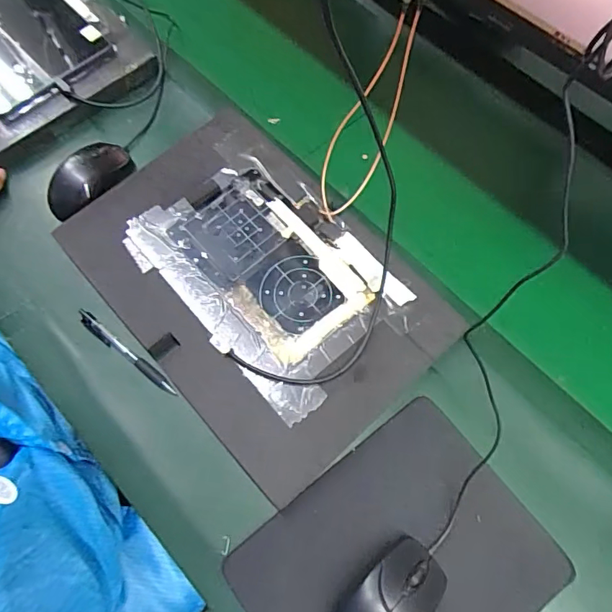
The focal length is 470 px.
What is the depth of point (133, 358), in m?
0.49
